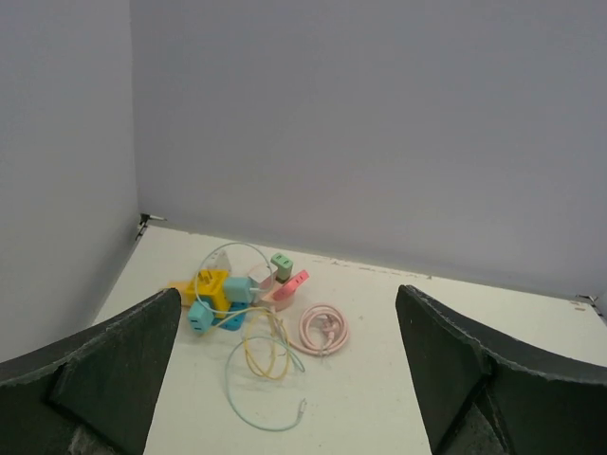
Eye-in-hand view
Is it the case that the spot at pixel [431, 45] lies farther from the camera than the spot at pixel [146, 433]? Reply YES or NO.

YES.

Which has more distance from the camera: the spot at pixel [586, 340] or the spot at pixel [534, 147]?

From the camera's viewpoint, the farther of the spot at pixel [534, 147] and the spot at pixel [586, 340] is the spot at pixel [586, 340].

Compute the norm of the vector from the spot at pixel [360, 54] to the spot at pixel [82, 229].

The distance separating the spot at pixel [360, 54] and the spot at pixel [82, 229] is roughly 54 centimetres.

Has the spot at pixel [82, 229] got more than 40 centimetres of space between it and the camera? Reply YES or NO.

YES.

